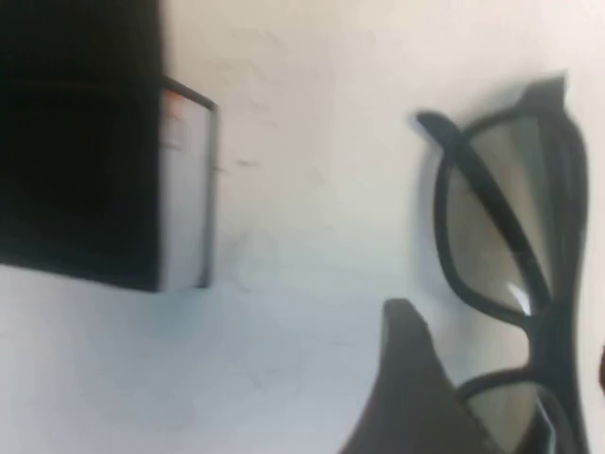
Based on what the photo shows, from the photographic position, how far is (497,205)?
193 millimetres

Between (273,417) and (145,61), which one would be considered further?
(273,417)

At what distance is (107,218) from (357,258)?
0.088 m

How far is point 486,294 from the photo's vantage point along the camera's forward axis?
195 mm

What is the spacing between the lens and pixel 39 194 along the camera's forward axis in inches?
7.66

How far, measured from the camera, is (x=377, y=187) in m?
0.202

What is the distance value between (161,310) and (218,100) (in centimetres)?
8.5

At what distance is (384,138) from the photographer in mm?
199

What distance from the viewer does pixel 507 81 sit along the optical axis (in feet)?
0.618

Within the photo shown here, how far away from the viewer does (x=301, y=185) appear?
0.683ft

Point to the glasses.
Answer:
(500, 218)

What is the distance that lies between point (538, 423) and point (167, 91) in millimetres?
164

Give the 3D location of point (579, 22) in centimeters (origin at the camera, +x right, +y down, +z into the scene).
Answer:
(9.1, -6.8, 18.4)

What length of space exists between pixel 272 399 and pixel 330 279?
5.2 cm

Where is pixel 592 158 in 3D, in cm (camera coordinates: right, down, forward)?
(9.6, -2.4, 18.4)

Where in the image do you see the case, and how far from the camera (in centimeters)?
(84, 142), 18.7 centimeters

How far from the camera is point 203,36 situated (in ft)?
0.698
